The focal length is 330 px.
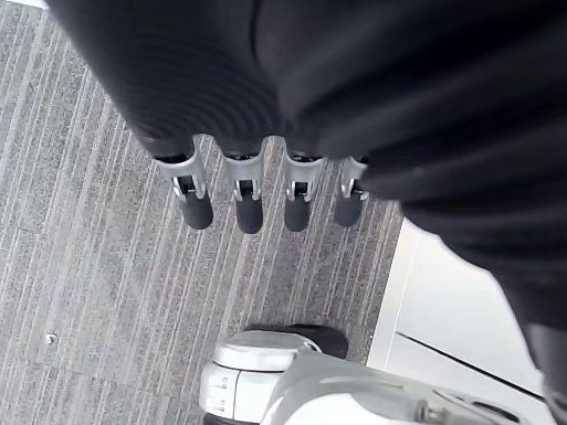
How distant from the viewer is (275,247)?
0.561 m

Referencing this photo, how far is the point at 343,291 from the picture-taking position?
0.557 metres

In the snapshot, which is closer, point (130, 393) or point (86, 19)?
point (86, 19)

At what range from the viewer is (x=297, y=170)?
17.9 centimetres

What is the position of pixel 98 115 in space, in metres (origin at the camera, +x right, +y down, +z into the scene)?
(-0.299, -0.157, 0.572)

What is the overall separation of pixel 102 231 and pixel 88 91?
0.229m

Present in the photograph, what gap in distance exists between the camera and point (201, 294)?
0.554m

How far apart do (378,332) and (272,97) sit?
21.35 inches

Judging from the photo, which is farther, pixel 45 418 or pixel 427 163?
pixel 45 418

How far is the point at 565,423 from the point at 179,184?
16.1 cm

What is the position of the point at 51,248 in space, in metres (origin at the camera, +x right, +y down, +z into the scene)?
(-0.377, 0.060, 0.560)

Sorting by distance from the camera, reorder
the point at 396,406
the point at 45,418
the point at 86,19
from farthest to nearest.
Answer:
the point at 45,418 → the point at 396,406 → the point at 86,19

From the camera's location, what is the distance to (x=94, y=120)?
1.874 ft

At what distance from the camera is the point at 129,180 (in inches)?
22.31

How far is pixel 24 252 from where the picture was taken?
559 millimetres

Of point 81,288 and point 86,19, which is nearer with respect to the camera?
point 86,19

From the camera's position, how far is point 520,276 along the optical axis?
0.070 metres

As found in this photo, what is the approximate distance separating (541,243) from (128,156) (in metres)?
0.597

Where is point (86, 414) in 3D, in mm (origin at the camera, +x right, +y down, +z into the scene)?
(-324, 334, 545)

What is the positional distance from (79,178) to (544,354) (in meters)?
0.635

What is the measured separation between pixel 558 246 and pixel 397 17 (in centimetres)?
5.2

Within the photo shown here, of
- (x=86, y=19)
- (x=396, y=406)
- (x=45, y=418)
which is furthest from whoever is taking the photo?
(x=45, y=418)

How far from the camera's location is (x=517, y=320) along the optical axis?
3.03 inches
